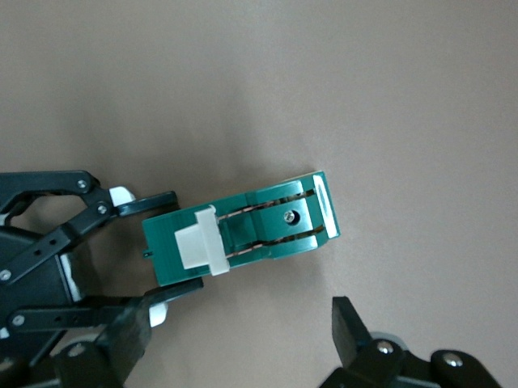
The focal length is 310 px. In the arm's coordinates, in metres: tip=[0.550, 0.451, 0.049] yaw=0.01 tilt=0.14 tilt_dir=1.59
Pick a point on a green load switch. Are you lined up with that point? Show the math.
Green load switch: at (286, 218)
Spot straight below the gripper: (245, 280)
Gap right in the picture ≈ 0.027 m
Gap up in the picture ≈ 0.046 m
Picture right, in the arm's axes = (cos(yaw), sin(yaw)) = (cos(0.01), sin(0.01)) = (1.000, 0.010)
Picture up, in the arm's axes = (-sin(yaw), cos(yaw)) = (-0.010, 1.000)
Move = gap right × picture right + gap up × picture up = 0.027 × (1.000, 0.010) + 0.046 × (-0.010, 1.000) = (0.027, 0.046) m
Target = tip + move = (0.550, 0.451) + (0.027, 0.046) = (0.577, 0.497) m
Length of the move = √(0.027² + 0.046²) = 0.053 m
Lined up (within 0.02 m)? 0.053 ≥ 0.02, so no
